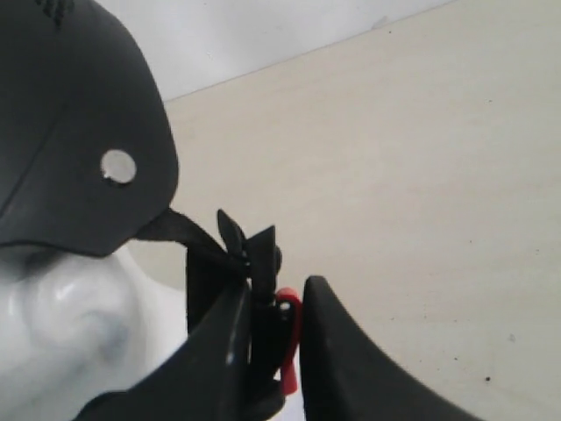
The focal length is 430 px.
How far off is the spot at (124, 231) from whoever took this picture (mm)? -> About 94 millimeters
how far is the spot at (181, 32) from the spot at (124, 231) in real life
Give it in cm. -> About 55.4 centimeters
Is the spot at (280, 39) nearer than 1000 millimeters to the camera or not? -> Yes
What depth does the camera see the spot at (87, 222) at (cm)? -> About 8.8 centimeters
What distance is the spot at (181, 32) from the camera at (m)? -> About 0.591 meters
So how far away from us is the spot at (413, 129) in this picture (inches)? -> About 17.2 inches
